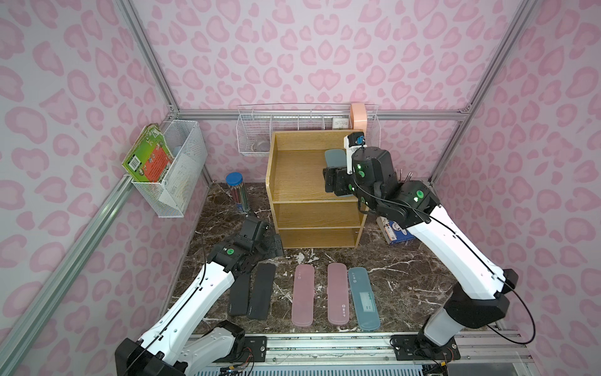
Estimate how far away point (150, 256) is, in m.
0.836
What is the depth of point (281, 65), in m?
0.860
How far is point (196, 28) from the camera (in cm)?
76.3
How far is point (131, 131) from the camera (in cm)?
74.3
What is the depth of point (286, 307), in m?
0.836
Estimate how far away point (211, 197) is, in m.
1.183
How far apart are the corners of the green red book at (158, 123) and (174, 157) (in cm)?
13.0
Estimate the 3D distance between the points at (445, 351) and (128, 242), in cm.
105.6
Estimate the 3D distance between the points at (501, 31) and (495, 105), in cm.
23.7
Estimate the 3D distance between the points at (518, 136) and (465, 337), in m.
0.689
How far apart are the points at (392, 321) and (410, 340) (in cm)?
7.6
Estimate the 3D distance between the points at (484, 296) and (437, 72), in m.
0.810
